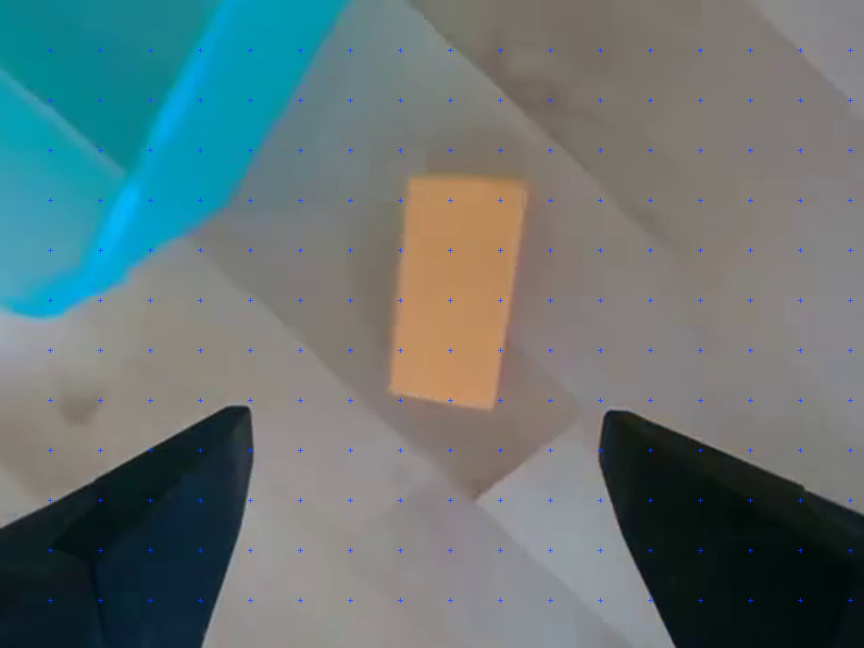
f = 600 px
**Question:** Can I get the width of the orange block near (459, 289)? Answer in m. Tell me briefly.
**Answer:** roughly 0.031 m

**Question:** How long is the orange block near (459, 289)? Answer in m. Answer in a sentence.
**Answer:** I'd put the orange block near (459, 289) at 0.064 m.

